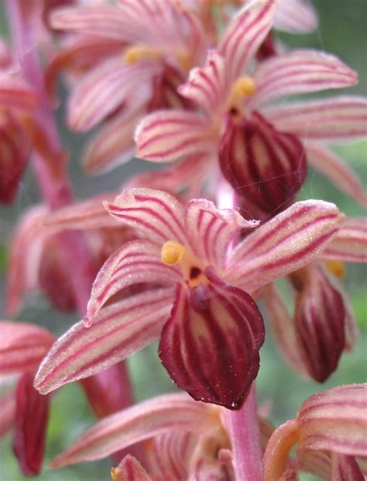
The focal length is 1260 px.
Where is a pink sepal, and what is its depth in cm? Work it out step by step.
Location: (104, 338)
Endpoints: (35, 383), (171, 296)
Apparent size = √((171 − 35)² + (383 − 296)²) = 161 px
True size ≈ 1.3 cm
Depth = focal length × true size / apparent size = 1260 × 1.3 / 161 = 10.2 cm
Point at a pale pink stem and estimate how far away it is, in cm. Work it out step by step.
Location: (247, 413)
Endpoints: (221, 178), (249, 480)
Apparent size = √((249 − 221)² + (480 − 178)²) = 303 px
True size ≈ 2.4 cm
Depth = focal length × true size / apparent size = 1260 × 2.4 / 303 = 10.0 cm
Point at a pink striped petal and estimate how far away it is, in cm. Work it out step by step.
Location: (139, 427)
Endpoints: (53, 461), (212, 406)
Apparent size = √((212 − 53)² + (461 − 406)²) = 168 px
True size ≈ 1.4 cm
Depth = focal length × true size / apparent size = 1260 × 1.4 / 168 = 10.5 cm
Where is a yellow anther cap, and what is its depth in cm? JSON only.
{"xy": [140, 53], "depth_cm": 12.5}
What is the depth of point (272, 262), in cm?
9.7
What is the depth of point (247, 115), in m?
0.111
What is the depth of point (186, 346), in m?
0.096
